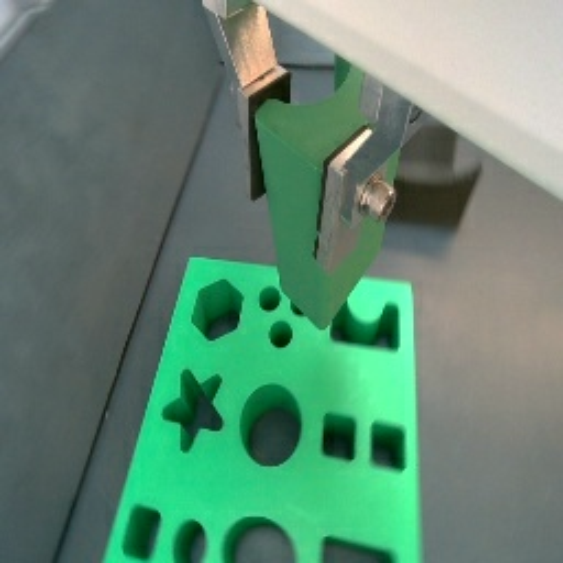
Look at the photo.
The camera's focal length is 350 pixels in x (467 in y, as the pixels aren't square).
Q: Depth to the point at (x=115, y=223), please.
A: Estimated at 39.9 centimeters.
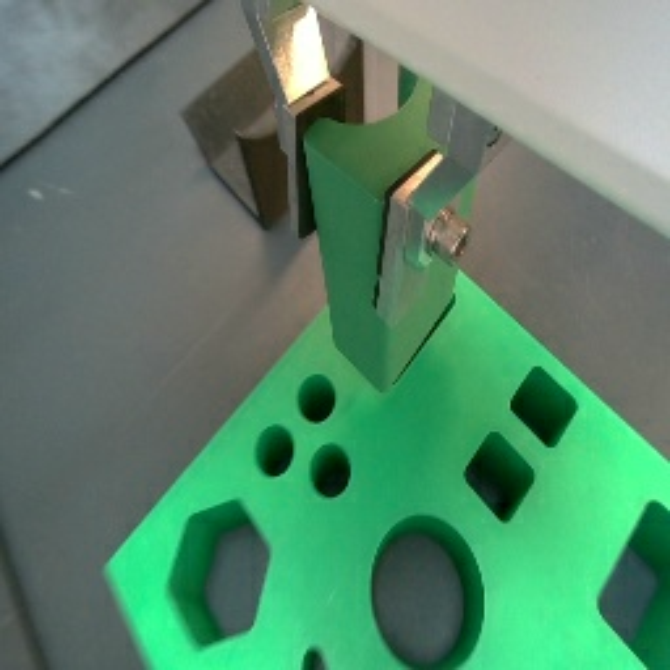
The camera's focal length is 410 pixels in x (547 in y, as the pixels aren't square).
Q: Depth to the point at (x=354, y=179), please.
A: Estimated at 12.2 centimeters.
